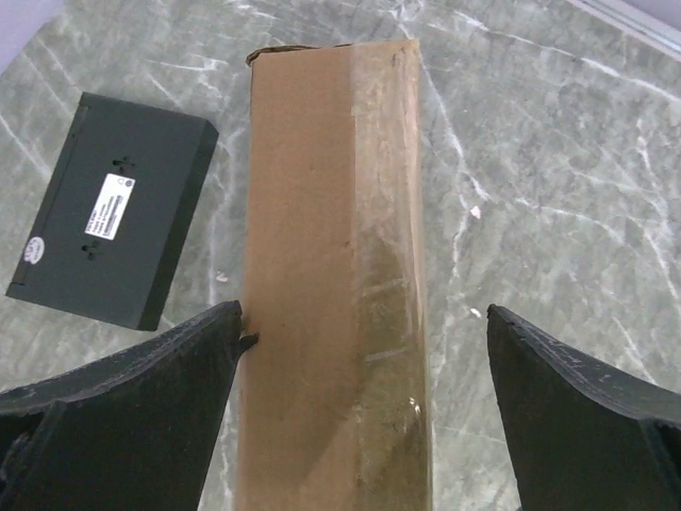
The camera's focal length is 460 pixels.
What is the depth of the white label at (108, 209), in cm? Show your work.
Real size ~ 4.6 cm
Endpoints: (98, 236), (121, 176)
Apparent size = sqrt((121 - 98)**2 + (236 - 176)**2) = 64 px
Distance from the camera = focal length * real size / apparent size = 460 * 4.6 / 64 = 33.1 cm
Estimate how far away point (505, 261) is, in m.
0.34
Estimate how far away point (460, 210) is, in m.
0.34
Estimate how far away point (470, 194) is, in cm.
34.7
